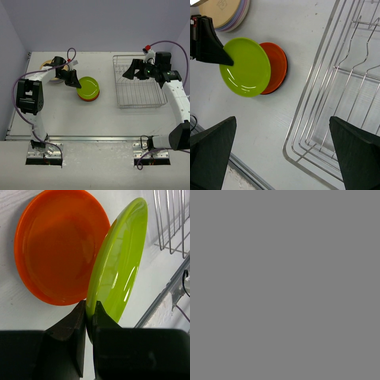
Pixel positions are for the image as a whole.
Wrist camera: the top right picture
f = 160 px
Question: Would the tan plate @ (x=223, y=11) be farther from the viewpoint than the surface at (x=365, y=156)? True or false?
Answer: True

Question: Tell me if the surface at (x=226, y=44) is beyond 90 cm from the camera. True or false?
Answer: False

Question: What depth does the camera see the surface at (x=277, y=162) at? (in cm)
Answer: Depth: 43.1 cm.

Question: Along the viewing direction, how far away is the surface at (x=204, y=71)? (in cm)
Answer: 62.3 cm or so.

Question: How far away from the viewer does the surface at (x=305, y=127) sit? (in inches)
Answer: I'd estimate 15.8 in.

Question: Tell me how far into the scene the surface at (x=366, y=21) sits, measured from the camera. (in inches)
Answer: That's 13.9 in.

